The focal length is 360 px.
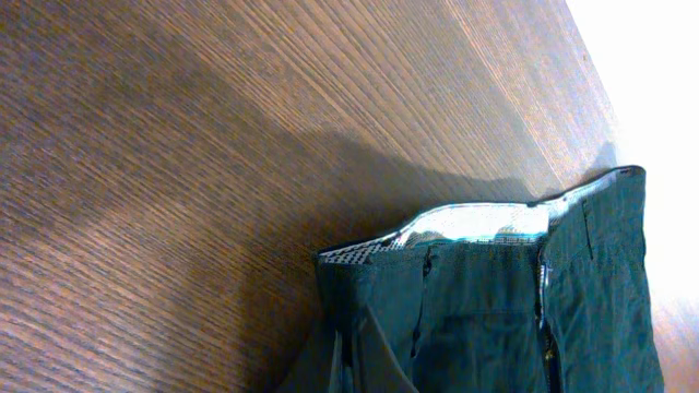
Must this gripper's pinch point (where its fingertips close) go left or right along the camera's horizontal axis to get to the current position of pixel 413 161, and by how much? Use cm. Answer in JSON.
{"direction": "right", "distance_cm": 3.4}

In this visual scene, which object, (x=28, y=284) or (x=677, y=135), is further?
(x=677, y=135)

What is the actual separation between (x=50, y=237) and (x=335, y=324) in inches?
3.33

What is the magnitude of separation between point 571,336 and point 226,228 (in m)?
0.294

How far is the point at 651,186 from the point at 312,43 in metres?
0.486

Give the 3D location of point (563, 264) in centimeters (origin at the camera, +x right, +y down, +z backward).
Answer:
(16.9, 5.3, -28.0)

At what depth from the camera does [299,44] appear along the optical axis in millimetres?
148

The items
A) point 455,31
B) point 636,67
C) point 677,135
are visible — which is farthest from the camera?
point 677,135

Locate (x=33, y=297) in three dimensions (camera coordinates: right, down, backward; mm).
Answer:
(-86, 27, -95)

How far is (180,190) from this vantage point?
0.390ft

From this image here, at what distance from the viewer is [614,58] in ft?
1.093

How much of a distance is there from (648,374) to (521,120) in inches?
14.55

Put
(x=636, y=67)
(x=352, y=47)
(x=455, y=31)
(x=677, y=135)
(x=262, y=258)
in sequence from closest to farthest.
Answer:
(x=262, y=258) → (x=352, y=47) → (x=455, y=31) → (x=636, y=67) → (x=677, y=135)

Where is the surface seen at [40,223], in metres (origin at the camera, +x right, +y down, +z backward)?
(-0.086, 0.007, -0.097)

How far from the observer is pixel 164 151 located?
11.6 centimetres

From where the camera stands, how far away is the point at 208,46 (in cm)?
12.6

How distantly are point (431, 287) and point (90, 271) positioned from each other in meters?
0.152

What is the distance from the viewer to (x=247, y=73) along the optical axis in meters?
0.134

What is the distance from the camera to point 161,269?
0.114m

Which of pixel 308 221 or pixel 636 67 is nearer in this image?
pixel 308 221

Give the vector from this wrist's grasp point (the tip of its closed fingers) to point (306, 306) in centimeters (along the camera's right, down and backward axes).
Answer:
(-1.7, 1.1, -5.0)

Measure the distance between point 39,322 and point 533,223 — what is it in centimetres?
27.1

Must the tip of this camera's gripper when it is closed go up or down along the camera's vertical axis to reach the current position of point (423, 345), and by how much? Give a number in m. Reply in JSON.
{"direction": "down", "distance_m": 0.045}

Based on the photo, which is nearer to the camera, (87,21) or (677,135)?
(87,21)

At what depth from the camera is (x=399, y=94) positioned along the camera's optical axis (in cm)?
18.3

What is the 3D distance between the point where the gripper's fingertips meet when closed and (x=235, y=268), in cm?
5.4

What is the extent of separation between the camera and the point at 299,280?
144 mm
